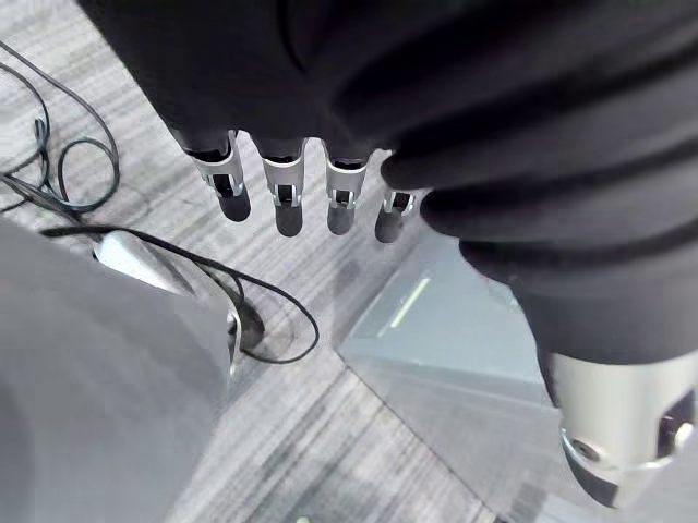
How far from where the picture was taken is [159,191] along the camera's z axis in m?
0.492

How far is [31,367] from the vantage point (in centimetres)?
8.7

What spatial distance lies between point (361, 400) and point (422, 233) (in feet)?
1.152

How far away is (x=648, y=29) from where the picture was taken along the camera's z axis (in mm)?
33

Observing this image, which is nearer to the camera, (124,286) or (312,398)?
(124,286)

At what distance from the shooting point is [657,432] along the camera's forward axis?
0.111 meters

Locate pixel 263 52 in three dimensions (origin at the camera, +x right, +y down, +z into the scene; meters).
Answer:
(-0.016, -0.038, 0.056)

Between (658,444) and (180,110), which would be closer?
(180,110)

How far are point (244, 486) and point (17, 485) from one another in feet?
1.662

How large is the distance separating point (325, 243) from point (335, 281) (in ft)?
0.238

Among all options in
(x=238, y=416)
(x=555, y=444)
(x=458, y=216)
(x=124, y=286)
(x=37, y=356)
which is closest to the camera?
(x=458, y=216)

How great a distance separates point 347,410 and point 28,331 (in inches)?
21.06

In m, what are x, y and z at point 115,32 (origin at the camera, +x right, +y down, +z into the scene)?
(-0.040, -0.040, 0.054)

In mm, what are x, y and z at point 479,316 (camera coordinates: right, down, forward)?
(123, 44, 329)

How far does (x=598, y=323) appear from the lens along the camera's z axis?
7.9cm

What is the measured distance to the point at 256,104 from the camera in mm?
73

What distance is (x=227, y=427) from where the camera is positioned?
1.616 feet

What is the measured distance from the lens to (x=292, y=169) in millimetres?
148

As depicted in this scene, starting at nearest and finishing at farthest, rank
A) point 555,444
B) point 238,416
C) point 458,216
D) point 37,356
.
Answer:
point 458,216, point 37,356, point 555,444, point 238,416

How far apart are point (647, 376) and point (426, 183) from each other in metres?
0.087

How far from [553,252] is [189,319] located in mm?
173

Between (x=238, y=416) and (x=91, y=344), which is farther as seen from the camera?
(x=238, y=416)

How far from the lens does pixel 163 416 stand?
0.124 metres
